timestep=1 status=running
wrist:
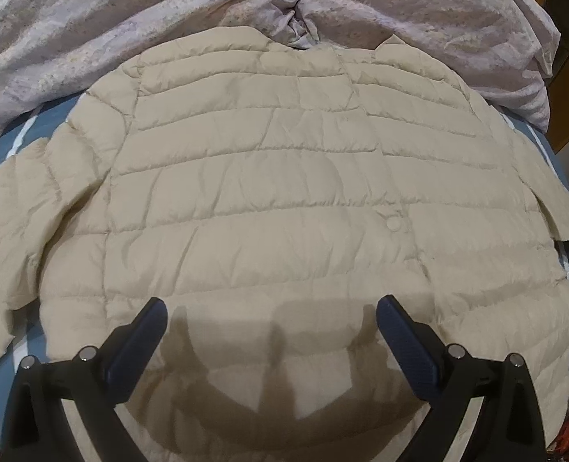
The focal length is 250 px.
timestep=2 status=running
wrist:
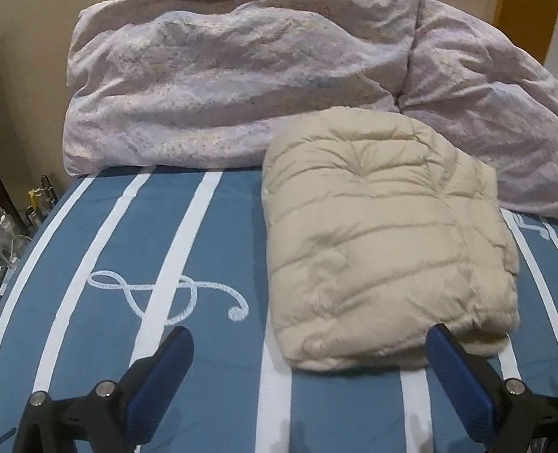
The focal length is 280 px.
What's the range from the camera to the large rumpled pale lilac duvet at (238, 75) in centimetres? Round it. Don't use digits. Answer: thirty-eight centimetres
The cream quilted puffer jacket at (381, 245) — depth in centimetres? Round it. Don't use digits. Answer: twenty-two centimetres
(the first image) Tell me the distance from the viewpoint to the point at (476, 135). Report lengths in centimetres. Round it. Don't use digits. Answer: twenty-one centimetres
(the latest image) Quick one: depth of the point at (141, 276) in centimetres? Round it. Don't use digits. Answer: thirty centimetres
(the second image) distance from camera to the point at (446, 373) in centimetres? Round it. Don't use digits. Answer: eight centimetres
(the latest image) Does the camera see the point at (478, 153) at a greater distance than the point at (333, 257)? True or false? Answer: true
